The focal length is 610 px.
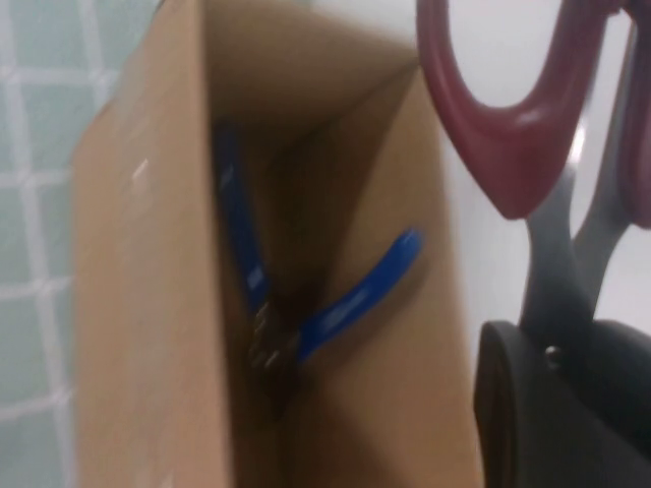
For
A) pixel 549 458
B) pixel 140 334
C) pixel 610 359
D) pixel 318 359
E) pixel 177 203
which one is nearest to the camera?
pixel 549 458

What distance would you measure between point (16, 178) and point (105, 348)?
97mm

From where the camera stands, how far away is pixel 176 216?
195 millimetres

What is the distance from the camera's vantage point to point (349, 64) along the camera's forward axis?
0.845 ft

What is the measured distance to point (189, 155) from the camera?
0.189m

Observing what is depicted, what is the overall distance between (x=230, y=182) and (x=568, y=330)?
0.214 meters

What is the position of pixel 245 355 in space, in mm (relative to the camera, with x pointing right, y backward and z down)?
(-36, -308, 53)

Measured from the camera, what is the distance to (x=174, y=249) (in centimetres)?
19.6

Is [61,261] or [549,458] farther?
[61,261]

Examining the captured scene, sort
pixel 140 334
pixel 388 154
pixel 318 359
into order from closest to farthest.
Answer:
pixel 140 334 < pixel 388 154 < pixel 318 359

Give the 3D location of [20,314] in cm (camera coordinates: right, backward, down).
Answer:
(-13.1, -27.2, 2.8)

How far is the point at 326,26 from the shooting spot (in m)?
0.231

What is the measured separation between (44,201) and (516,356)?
250mm

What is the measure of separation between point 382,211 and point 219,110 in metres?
0.087

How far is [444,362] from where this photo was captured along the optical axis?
246 millimetres

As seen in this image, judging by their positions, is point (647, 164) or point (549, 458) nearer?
point (549, 458)

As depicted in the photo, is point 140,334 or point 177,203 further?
point 140,334

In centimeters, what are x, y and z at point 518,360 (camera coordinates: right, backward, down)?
(3.2, -9.8, 1.8)

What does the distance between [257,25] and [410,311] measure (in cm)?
12.9

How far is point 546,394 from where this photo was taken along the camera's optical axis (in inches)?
3.48

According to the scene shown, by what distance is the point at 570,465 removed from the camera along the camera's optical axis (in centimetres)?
7.0

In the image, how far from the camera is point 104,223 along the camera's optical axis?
0.254 m

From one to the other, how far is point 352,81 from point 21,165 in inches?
6.18
